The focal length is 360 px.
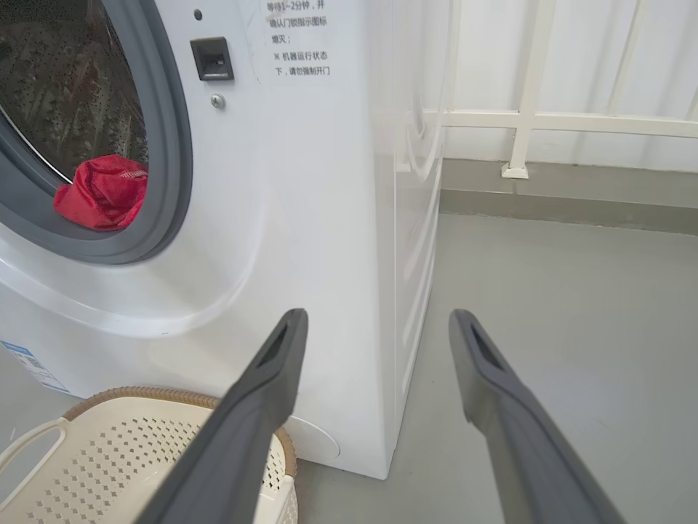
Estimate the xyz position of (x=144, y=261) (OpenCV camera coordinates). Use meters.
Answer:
(-0.185, 0.000, 0.327)

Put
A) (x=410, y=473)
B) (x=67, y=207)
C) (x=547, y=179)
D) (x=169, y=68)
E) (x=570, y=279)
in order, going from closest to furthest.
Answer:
(x=169, y=68)
(x=67, y=207)
(x=410, y=473)
(x=570, y=279)
(x=547, y=179)

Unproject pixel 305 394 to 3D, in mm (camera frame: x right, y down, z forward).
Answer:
(-41, 124, 334)

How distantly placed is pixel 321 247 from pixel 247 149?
2.94 inches

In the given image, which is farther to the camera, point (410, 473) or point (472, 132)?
point (472, 132)

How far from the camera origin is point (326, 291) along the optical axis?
0.246 m

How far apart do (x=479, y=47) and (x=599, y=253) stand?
542 mm

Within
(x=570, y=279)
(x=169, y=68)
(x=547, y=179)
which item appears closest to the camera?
(x=169, y=68)

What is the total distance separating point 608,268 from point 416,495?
1.936ft

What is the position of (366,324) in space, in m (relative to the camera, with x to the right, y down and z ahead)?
(0.012, 0.044, 0.253)

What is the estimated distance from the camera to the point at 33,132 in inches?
15.81

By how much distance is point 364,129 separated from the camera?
17.3 centimetres

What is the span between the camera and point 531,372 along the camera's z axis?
52.2cm

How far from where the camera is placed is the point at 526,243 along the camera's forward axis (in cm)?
78.3

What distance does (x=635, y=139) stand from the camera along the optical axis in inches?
34.14

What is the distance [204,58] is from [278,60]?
0.058 meters

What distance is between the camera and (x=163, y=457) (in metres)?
0.454

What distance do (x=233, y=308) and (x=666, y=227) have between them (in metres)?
0.972

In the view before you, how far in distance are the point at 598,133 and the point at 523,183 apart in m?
0.246

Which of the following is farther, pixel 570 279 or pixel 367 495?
pixel 570 279

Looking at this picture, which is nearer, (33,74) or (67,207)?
(67,207)

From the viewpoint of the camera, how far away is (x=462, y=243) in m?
0.804

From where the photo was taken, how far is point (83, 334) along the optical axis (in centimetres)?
40.4
